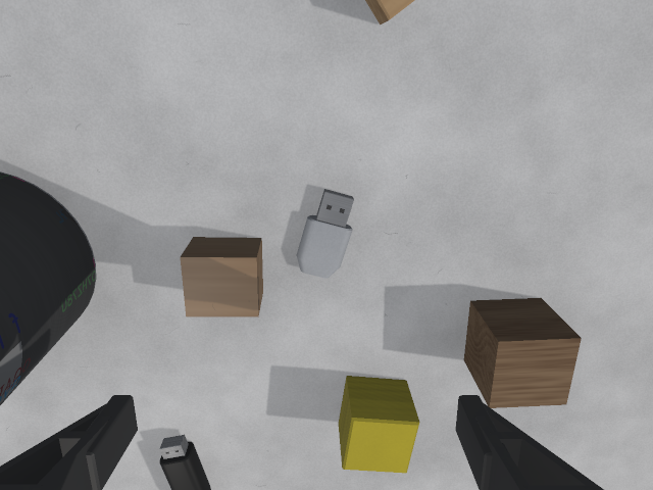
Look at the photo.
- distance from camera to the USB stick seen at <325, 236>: 17.9 centimetres
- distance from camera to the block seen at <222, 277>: 16.9 centimetres
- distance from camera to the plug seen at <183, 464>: 21.4 centimetres
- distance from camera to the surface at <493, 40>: 16.1 centimetres
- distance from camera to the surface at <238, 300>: 17.3 centimetres
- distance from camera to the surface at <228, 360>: 20.8 centimetres
